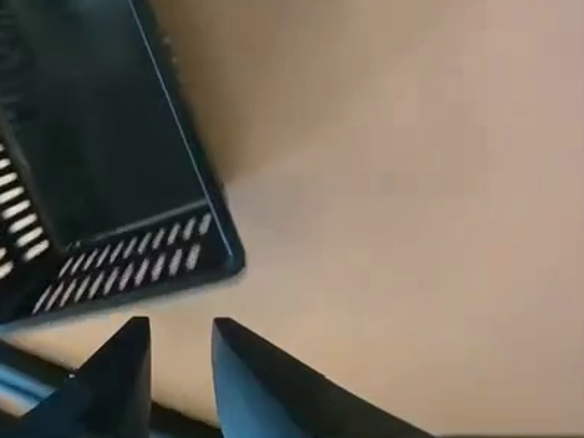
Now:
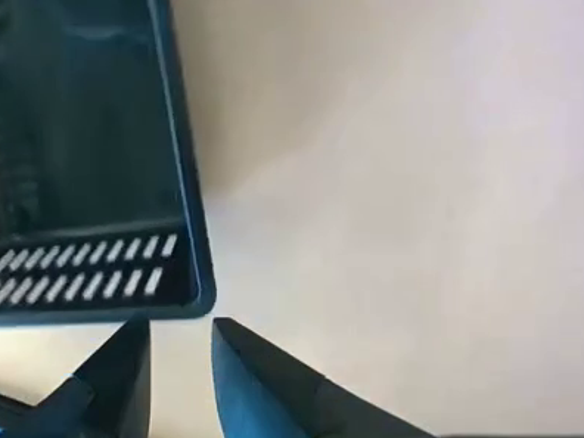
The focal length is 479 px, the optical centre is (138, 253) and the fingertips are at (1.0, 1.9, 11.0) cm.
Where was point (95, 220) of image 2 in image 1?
[138, 215]
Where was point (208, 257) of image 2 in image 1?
[235, 232]
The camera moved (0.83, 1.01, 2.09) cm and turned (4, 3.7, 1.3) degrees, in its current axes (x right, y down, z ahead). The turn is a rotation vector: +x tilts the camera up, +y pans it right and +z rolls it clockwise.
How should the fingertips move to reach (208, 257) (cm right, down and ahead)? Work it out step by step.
Match in image 1: (235, 232)
Lens distortion: small
Corrected for the turn = (235, 232) rotated by (-4, -3.7, -1.3) degrees = (203, 264)
Parallax in y = 264 - 257 = 7 px, too small to triangulate
Depth by eye ~ 14.9 cm
Right of the camera = (x - centre x) * depth / focal length = (208 - 138) * 14.9 / 479 = 2.2 cm
Down from the camera = (y - centre y) * depth / focal length = (257 - 253) * 14.9 / 479 = 0.1 cm
From the fingertips = (right, down, depth) - fingertips = (2.2, 0.1, 14.9) - (1.0, 1.9, 11.0) = (1.2, -1.8, 3.9) cm
Would closing now pinch that exact spot? no
